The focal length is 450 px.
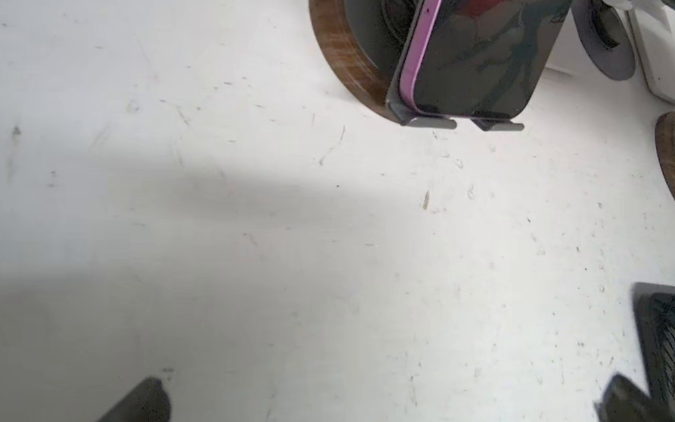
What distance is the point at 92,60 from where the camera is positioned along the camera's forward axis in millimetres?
141

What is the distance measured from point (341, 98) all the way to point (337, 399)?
10.4 centimetres

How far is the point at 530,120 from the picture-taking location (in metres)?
0.246

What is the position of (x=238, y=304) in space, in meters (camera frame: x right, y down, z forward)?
(-0.030, 0.026, 0.149)

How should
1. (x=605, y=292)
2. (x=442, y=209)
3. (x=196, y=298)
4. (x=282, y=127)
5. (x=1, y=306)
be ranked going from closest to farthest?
1. (x=1, y=306)
2. (x=196, y=298)
3. (x=282, y=127)
4. (x=442, y=209)
5. (x=605, y=292)

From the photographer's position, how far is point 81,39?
14.1cm

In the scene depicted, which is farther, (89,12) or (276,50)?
(276,50)

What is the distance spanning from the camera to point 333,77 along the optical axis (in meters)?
0.183

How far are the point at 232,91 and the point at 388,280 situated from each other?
0.288ft

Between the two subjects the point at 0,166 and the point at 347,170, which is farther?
the point at 347,170

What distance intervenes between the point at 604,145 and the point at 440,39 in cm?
19.9

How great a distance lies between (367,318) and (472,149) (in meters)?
0.097

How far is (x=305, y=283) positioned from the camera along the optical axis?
0.160m

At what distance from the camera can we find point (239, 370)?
0.145m

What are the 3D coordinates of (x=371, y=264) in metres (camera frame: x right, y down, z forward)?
(0.014, 0.018, 0.174)

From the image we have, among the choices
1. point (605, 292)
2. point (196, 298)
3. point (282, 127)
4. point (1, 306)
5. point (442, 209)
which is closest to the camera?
point (1, 306)

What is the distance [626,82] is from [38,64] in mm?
367

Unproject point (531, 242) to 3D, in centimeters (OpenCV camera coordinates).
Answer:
(9.9, 1.4, 22.2)

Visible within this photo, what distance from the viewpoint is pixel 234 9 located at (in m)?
0.168

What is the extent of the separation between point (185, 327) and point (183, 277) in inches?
0.52

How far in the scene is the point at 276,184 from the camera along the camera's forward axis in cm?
16.2

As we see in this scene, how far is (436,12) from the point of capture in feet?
0.456

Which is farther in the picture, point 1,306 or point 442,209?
point 442,209
